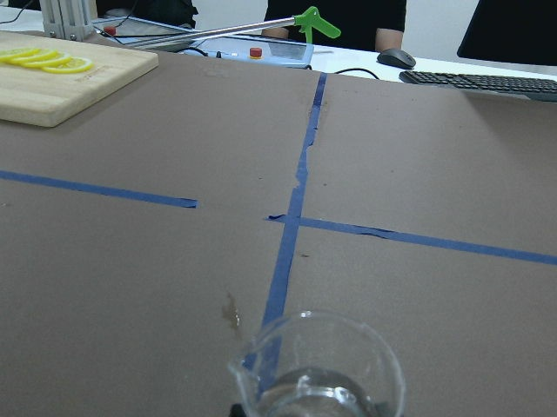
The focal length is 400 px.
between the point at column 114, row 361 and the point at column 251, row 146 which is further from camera The point at column 251, row 146.
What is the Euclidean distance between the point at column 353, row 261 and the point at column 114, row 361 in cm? Roughly 15.0 cm.
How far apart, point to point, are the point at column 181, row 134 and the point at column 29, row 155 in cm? Roughly 13.1 cm.
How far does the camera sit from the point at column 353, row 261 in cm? Roughly 26.2 cm.
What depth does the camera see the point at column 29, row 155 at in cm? Roughly 33.4 cm.
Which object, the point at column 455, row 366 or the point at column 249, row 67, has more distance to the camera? The point at column 249, row 67.
